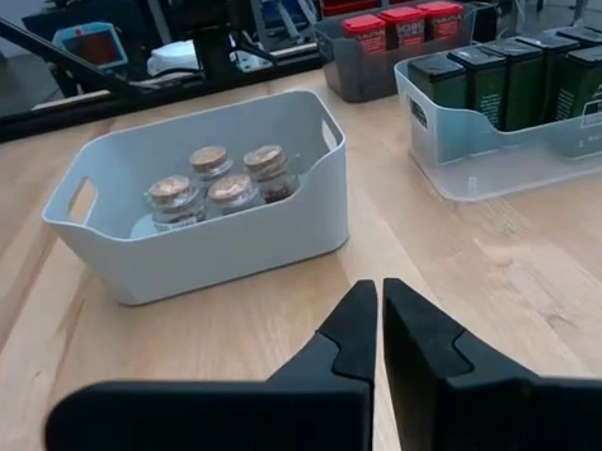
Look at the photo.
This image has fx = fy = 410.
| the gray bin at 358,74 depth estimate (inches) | 20 |
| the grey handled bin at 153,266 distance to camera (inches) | 10 |
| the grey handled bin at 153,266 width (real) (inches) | 7 |
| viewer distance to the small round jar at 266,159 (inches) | 12 |
